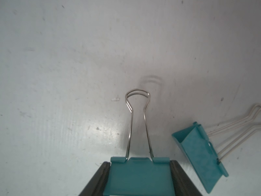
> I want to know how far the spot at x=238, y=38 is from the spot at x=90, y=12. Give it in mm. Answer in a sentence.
The direct distance between the spot at x=238, y=38 and the spot at x=90, y=12 works out to 120 mm.
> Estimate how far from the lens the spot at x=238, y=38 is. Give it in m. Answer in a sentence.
The spot at x=238, y=38 has a depth from the camera of 0.088 m.
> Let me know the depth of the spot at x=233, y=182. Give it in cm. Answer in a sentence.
The camera is separated from the spot at x=233, y=182 by 10.5 cm.
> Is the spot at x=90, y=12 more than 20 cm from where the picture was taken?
nope
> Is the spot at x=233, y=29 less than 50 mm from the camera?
nope
